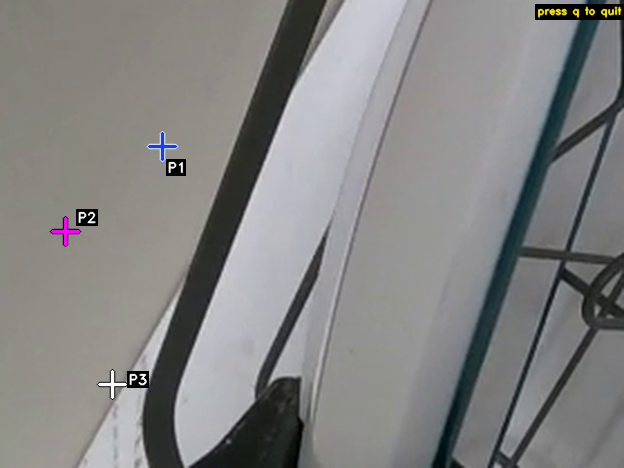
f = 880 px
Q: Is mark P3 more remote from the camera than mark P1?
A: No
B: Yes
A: B: Yes
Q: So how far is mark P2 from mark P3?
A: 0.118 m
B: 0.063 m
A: A: 0.118 m
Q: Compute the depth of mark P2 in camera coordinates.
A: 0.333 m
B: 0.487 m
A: A: 0.333 m
